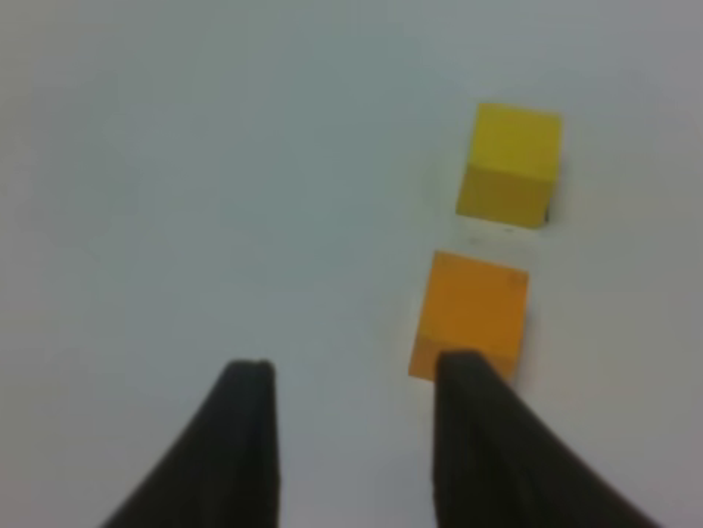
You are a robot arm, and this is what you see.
distance from camera to the yellow block at pixel 512,173? (Unit: inches) Digits only.
Answer:
15.8
How far left or right of the fingertips is the orange block at pixel 476,300? (Unit: inches)
Answer:
2.5 to the right
Along the approach axis only, how far from the fingertips to the orange block at pixel 476,300? (Unit: inches) Digits only.
Answer:
8.6
Would lining up on the yellow block at pixel 512,173 mean heading right?
Answer:
yes
